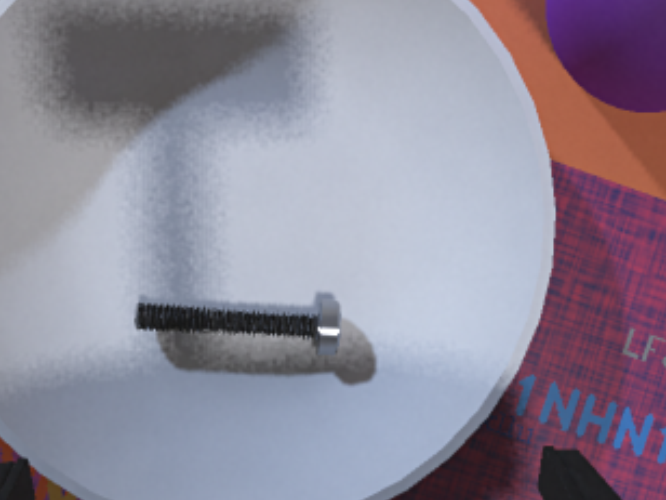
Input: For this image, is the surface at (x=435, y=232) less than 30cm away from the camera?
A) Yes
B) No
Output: A) Yes
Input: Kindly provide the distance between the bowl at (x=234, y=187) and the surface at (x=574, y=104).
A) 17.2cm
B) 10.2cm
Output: B) 10.2cm
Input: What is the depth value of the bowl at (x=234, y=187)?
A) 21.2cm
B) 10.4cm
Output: A) 21.2cm
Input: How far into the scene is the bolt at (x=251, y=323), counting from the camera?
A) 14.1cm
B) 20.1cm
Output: B) 20.1cm
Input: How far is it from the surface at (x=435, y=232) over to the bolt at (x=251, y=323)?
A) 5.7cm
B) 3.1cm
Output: A) 5.7cm
